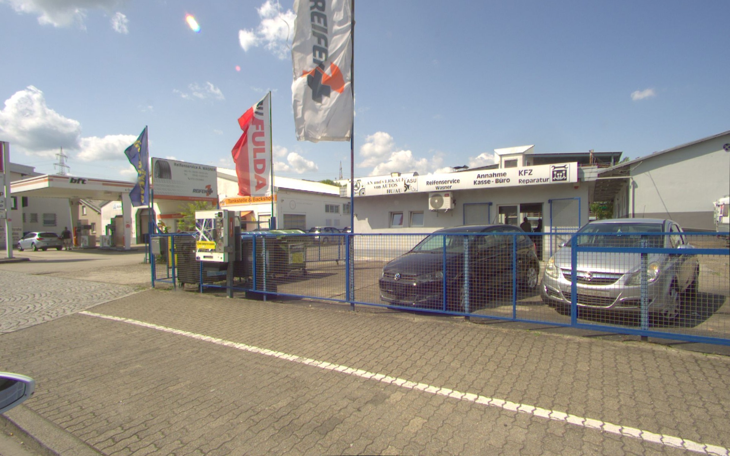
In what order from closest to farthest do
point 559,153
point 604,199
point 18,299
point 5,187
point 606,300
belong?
point 606,300 → point 18,299 → point 5,187 → point 604,199 → point 559,153

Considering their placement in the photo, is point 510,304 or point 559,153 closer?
point 510,304

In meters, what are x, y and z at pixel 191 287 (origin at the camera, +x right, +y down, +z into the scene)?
(-4.71, 1.37, 10.11)

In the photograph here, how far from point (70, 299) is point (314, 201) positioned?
1043 inches

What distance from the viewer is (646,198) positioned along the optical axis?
1075 inches

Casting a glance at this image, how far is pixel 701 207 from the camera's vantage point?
25.7 m

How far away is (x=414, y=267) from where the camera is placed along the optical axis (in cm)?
597

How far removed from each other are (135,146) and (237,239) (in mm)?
12921

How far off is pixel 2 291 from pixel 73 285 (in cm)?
142

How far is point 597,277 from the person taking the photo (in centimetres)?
447

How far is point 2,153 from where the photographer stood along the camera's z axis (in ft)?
64.9

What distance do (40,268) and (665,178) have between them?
120 ft

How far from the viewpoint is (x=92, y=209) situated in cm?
6548

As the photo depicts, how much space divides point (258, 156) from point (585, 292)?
1098 centimetres

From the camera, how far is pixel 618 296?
4.97 metres

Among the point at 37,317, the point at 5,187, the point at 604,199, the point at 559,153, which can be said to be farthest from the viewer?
the point at 559,153

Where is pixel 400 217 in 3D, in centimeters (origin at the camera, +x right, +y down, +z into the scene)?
(168, -79, 1784)

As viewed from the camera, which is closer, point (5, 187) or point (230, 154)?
point (230, 154)

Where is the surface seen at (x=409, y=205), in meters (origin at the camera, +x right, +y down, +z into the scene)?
(1.87, -1.22, 15.94)

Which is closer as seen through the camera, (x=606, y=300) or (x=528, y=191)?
(x=606, y=300)

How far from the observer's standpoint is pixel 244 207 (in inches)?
1264

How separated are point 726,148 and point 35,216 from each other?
70.5 metres

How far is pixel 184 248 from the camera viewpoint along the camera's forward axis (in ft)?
29.2
